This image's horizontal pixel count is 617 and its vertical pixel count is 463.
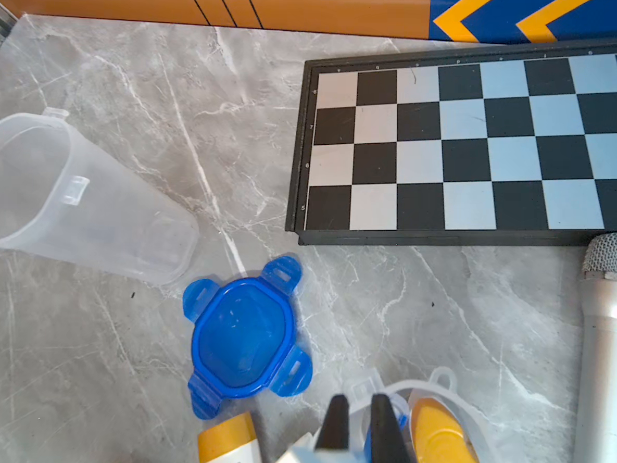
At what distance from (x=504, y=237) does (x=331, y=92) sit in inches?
7.30

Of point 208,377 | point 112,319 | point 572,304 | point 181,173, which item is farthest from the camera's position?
point 181,173

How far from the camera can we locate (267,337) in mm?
287

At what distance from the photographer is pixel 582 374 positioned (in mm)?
210

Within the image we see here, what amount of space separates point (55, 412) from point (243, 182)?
0.234m

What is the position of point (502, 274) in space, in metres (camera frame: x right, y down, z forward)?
(0.154, 0.032, 0.258)

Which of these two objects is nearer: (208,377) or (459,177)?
(459,177)

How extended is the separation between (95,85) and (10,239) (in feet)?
1.005

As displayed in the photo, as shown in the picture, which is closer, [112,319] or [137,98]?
[112,319]

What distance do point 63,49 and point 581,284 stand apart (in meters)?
0.616

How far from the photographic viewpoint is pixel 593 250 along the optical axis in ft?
0.713

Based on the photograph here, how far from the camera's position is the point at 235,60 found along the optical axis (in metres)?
0.403

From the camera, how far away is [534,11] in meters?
0.301

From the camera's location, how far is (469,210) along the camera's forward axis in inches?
9.58

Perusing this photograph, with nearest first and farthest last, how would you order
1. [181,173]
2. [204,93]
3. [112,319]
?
[112,319], [181,173], [204,93]

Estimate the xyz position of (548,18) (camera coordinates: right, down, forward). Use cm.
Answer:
(23.3, -19.4, 30.1)

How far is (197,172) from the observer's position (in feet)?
1.211

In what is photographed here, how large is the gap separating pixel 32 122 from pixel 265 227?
168 millimetres

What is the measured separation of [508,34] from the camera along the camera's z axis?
1.082 ft

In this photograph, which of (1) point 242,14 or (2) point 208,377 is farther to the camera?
(1) point 242,14

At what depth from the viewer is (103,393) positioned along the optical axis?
323 mm

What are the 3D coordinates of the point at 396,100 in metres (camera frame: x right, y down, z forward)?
(0.077, -0.106, 0.289)

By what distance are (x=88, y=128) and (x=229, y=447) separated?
1.162 ft
